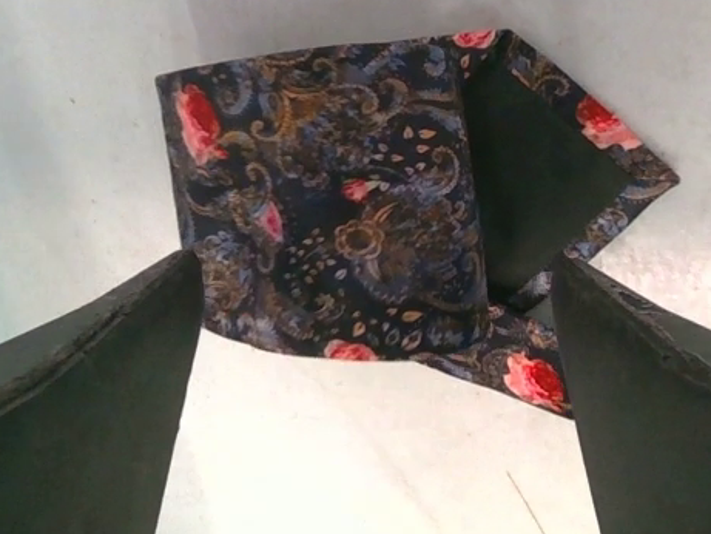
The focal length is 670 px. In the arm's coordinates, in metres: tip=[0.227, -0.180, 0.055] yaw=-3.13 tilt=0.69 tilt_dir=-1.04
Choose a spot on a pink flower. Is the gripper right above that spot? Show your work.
Pink flower: at (606, 130)
Spot straight below the gripper: (371, 273)
Gap right in the image ≈ 0.045 m
Gap up in the image ≈ 0.027 m
Image right, in the arm's axes = (cos(yaw), sin(yaw)) = (cos(-3.13), sin(-3.13)) = (-1.000, -0.012)
Image up, in the arm's axes = (-sin(yaw), cos(yaw)) = (0.012, -1.000)
Move = gap right * image right + gap up * image up = 0.045 * (-1.000, -0.012) + 0.027 * (0.012, -1.000) = (-0.045, -0.028) m
Goal = tip + move = (0.227, -0.180) + (-0.045, -0.028) = (0.182, -0.208) m
Length of the move = sqrt((-0.045)^2 + (-0.028)^2) = 0.053 m
Lined up (within 0.02 m)? 0.053 >= 0.02, so no
